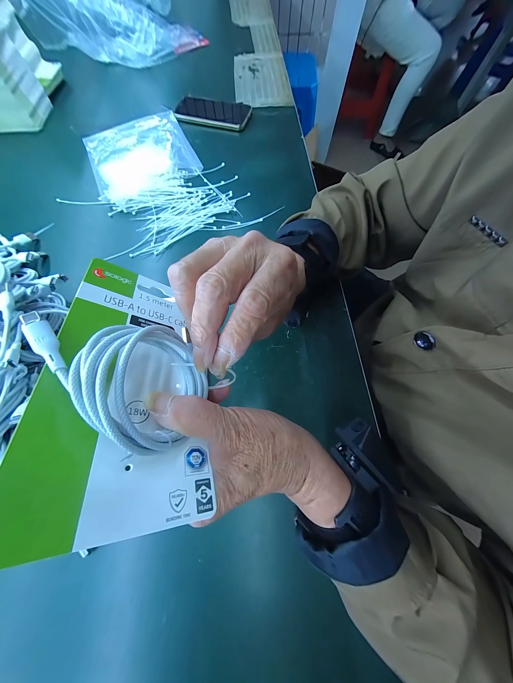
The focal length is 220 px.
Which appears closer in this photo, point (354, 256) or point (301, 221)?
point (301, 221)

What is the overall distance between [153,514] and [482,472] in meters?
0.23

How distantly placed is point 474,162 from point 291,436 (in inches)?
11.24

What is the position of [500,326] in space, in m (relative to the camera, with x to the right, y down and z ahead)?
(0.211, -0.013, 0.188)

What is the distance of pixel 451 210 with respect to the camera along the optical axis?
0.706 feet

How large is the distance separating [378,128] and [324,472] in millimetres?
2002

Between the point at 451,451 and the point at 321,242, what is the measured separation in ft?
0.75

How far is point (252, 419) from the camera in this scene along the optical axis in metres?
0.16

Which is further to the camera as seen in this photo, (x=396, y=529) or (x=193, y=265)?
(x=396, y=529)

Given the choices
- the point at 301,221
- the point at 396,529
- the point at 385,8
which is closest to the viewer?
the point at 396,529

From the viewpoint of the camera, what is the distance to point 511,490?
0.477 feet

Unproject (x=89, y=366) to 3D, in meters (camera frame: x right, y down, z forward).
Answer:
(-0.080, 0.012, 0.105)

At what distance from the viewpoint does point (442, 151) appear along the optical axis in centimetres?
22.5

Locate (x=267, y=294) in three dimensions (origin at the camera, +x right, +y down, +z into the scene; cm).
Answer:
(0.7, -2.9, 13.3)

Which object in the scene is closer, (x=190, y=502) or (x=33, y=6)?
(x=190, y=502)

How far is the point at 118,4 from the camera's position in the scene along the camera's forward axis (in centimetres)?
51.2

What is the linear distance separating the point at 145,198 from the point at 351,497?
51.5 cm

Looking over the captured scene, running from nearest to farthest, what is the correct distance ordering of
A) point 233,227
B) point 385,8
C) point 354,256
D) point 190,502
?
point 190,502, point 354,256, point 233,227, point 385,8

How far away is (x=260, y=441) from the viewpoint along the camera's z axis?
0.492 feet

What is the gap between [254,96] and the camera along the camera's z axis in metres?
0.50

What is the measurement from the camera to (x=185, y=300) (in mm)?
140

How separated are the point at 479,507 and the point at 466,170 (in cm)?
28.5

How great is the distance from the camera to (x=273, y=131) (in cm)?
45.5
